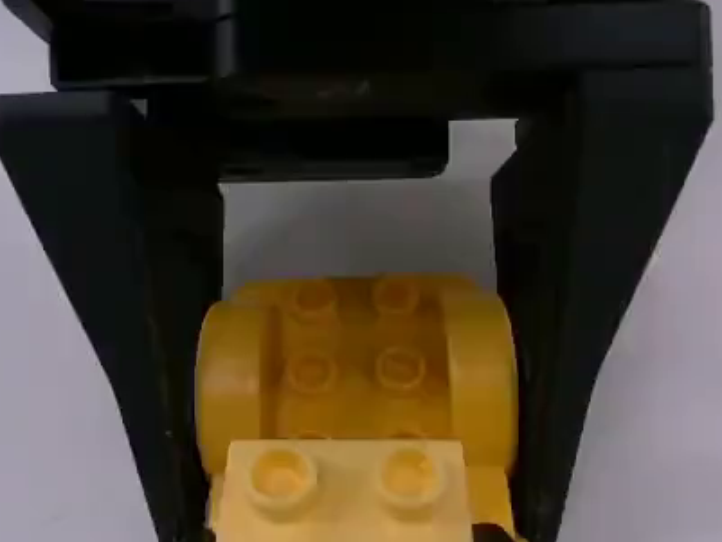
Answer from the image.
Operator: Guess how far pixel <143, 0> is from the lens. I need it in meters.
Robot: 0.101
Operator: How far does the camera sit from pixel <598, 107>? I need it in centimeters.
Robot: 10.0
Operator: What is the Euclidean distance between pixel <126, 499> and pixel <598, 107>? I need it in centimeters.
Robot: 11.4
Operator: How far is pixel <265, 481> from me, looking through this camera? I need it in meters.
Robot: 0.089
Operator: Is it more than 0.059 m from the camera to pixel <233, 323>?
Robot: Yes
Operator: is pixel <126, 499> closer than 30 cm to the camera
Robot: Yes
